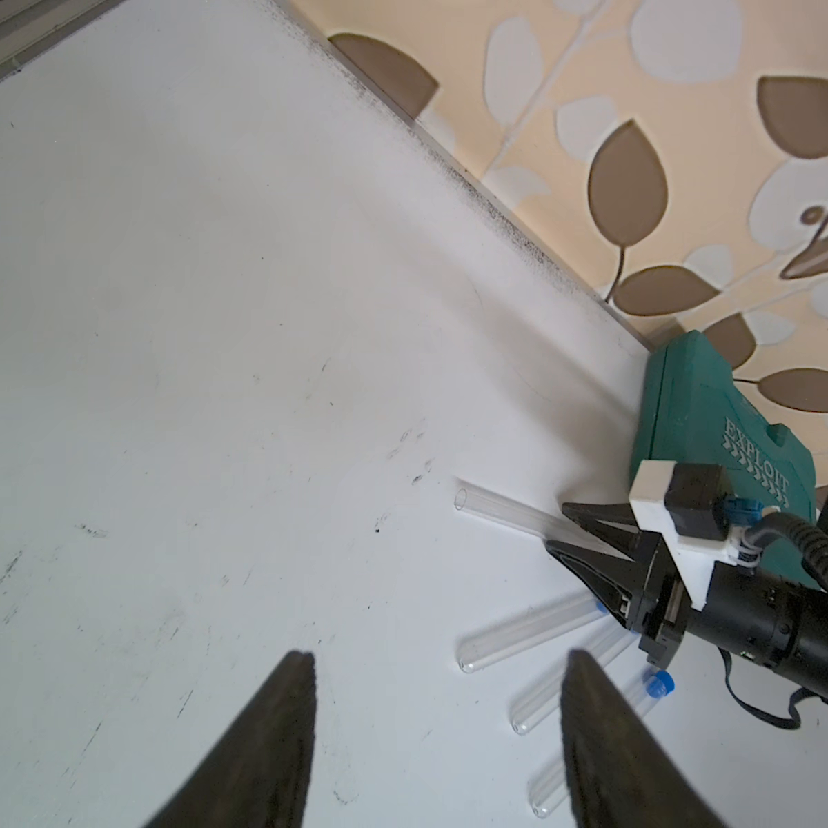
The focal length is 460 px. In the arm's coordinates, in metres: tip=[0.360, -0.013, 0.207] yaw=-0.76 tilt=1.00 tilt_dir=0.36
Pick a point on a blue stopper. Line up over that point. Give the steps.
Blue stopper: at (659, 686)
Spot straight below the gripper: (238, 641)
Offset right in the picture ~ 0.329 m
Offset up in the picture ~ -0.039 m
Picture right, in the arm's axes = (cos(yaw), sin(yaw)) = (cos(-0.76), sin(-0.76)) = (0.725, -0.689)
Picture up, in the arm's axes = (-sin(yaw), cos(yaw)) = (0.689, 0.725)
Move = offset right * picture right + offset up * picture up = 0.329 * (0.725, -0.689) + (-0.039) * (0.689, 0.725) = (0.212, -0.255) m
Goal = tip + move = (0.360, -0.013) + (0.212, -0.255) = (0.572, -0.268) m
Distance to move = sqrt(0.212**2 + (-0.255)**2) = 0.332 m
Already lined up (within 0.02 m)? 0.332 >= 0.02, so no
